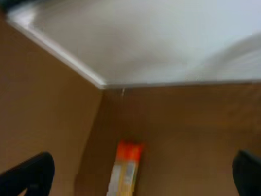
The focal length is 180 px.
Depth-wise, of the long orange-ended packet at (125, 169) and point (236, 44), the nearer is point (236, 44).
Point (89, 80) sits 73.3 cm from the camera.
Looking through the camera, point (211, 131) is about 48.3 cm away.
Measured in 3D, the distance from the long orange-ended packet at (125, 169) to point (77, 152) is 23.4 cm.
